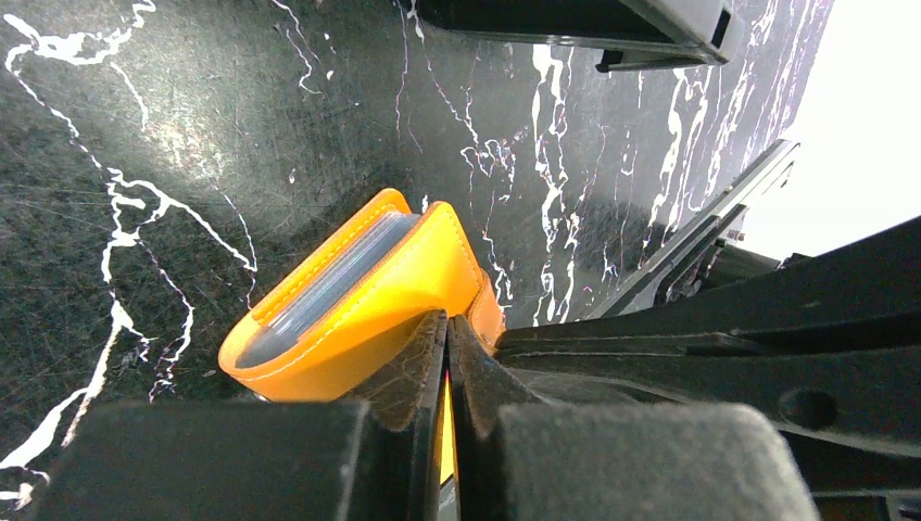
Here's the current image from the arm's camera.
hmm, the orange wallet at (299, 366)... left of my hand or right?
For the orange wallet at (299, 366), it's left.
